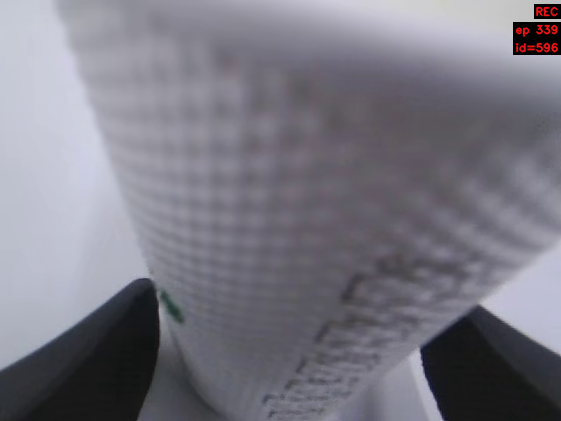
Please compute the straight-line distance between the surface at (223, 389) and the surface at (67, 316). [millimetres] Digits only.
61
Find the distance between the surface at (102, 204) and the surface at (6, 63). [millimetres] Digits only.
115
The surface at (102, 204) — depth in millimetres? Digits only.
163
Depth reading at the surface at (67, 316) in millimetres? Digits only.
131
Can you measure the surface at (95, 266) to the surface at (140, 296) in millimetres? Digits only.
47
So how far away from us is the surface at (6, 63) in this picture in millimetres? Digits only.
219
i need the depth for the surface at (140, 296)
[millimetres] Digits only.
106
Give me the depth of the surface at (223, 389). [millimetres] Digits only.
99
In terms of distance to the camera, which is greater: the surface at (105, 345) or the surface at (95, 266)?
surface at (95, 266)
